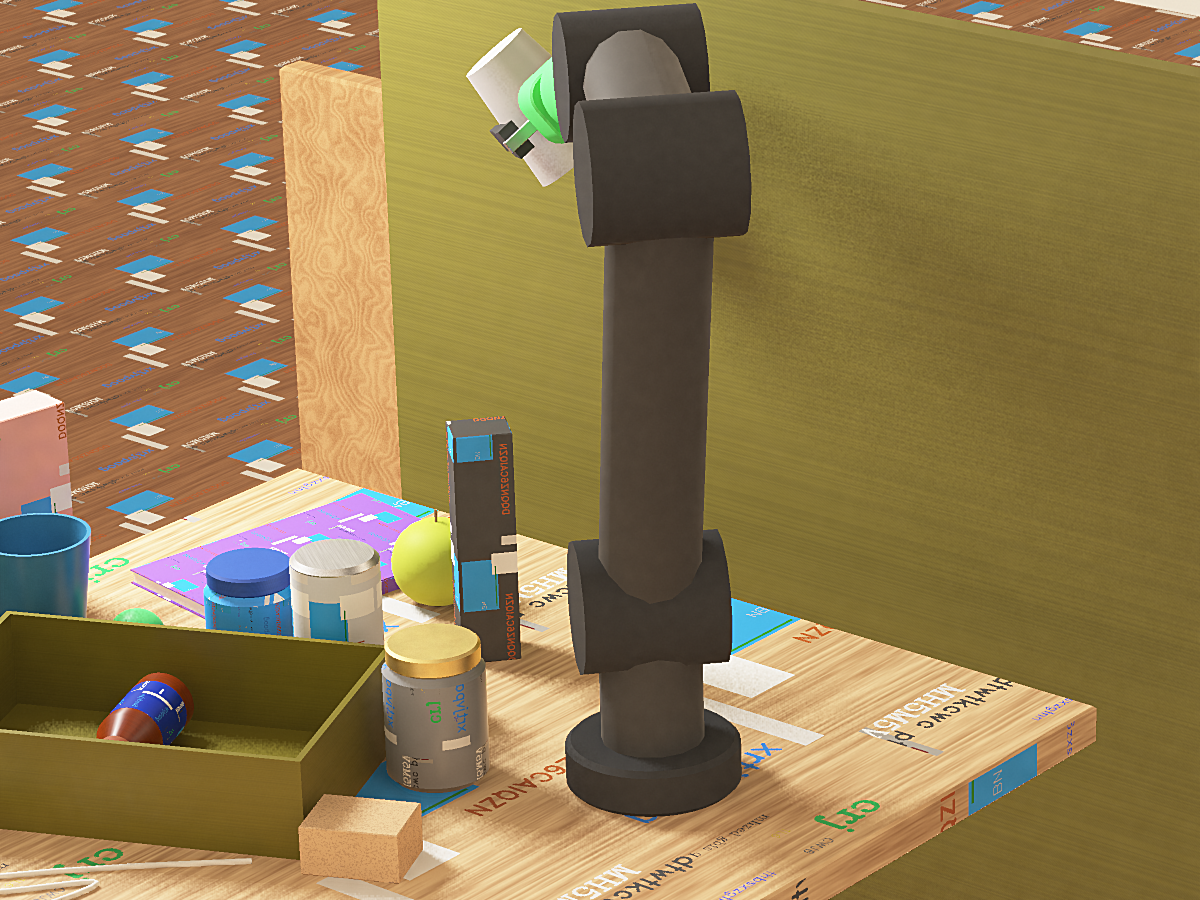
the box at pixel (361, 838) distance to camera = 3.26m
depth to the bottle at pixel (150, 712) = 3.43m
depth of the spot at (661, 475) = 3.24m
